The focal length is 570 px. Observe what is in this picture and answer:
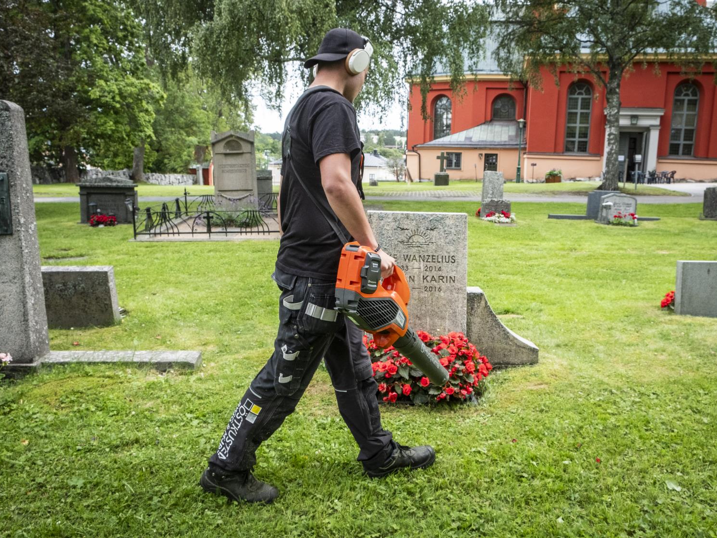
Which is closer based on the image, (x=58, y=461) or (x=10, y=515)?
(x=10, y=515)

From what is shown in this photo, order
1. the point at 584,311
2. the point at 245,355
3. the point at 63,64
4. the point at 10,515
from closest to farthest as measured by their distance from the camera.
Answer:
the point at 10,515
the point at 245,355
the point at 584,311
the point at 63,64

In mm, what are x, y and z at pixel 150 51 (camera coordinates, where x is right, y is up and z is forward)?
(-6613, 6918, 18305)

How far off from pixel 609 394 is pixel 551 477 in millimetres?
1554

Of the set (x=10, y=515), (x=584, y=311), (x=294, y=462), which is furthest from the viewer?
(x=584, y=311)

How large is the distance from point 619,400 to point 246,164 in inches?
561

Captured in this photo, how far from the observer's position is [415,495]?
124 inches

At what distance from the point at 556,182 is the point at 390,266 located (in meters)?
37.3

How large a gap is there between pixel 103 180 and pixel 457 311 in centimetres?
1456

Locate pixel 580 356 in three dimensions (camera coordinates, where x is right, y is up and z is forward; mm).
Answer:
(2188, -864, 5558)

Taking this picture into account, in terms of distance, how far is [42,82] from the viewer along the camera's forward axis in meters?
16.8

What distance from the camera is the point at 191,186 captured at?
44.2 meters

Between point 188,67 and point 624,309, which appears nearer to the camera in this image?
point 624,309

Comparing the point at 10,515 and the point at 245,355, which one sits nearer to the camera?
the point at 10,515

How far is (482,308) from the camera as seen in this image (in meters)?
5.12

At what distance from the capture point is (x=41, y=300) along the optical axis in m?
4.83

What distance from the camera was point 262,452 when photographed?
11.8 ft

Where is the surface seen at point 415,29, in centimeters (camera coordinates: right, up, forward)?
(183, 771, 1829)

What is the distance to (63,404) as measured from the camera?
14.1ft

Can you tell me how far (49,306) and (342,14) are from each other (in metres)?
14.7

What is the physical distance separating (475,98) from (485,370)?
4428 centimetres

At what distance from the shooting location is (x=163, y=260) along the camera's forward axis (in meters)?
10.9

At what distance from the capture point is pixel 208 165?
52032 millimetres
